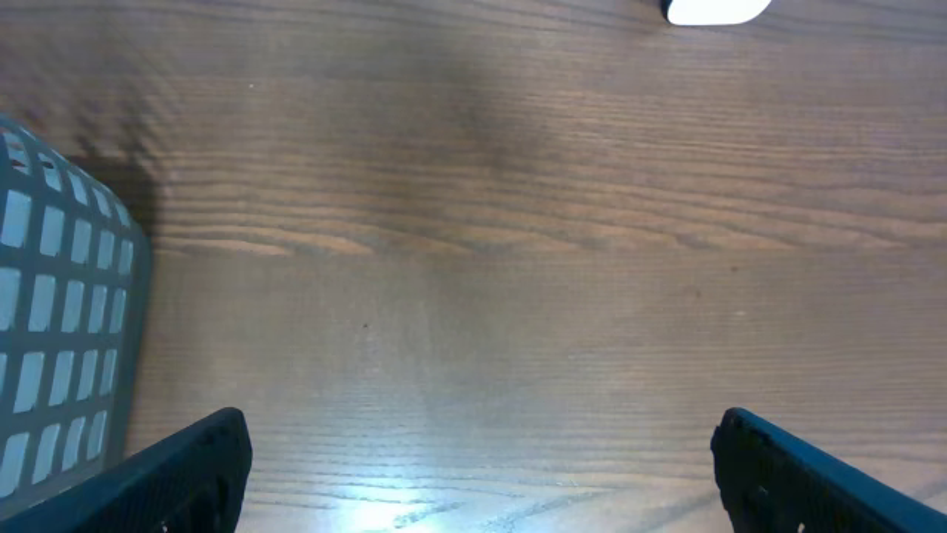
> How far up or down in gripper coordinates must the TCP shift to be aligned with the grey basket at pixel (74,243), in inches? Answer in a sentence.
The gripper should go 1.0 in down.
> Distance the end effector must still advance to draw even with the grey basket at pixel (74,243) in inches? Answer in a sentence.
I'd say 6.2 in.
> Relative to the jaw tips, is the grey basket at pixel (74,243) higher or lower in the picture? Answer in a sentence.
In the picture, the grey basket at pixel (74,243) appears higher than the jaw tips.
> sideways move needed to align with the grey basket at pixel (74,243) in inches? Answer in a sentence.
My estimate is 8.3 in to the left.
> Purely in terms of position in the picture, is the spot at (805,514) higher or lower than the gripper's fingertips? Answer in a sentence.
The spot at (805,514) is lower in the picture.
